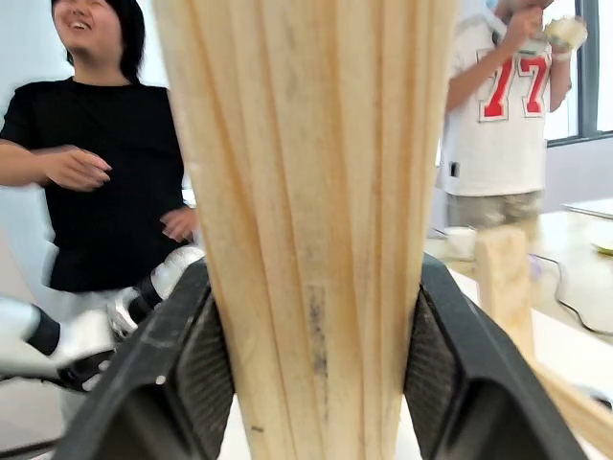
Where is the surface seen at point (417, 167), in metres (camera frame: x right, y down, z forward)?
(0.020, -0.013, 0.055)

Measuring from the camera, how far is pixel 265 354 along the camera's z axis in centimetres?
6.8

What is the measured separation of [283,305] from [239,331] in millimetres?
12

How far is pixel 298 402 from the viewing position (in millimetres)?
74

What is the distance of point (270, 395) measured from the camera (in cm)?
7.3

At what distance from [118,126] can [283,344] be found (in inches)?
41.50

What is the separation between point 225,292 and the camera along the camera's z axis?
0.203ft

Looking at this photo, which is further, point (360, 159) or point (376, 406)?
point (376, 406)

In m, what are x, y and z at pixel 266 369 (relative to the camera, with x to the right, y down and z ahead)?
(-0.011, 0.032, 0.070)

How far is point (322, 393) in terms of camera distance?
0.072 metres

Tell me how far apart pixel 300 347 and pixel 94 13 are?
1.139m

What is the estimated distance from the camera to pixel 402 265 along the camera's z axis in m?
0.061

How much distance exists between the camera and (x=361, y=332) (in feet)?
0.214

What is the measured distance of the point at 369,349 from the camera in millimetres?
67

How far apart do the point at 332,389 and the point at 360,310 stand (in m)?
0.024

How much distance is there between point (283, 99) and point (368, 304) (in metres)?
0.044

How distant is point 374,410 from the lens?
0.251ft

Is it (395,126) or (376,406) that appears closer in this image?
(395,126)

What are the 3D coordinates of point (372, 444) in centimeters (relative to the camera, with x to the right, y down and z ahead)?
(1.6, 5.8, 8.3)

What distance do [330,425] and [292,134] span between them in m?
0.074
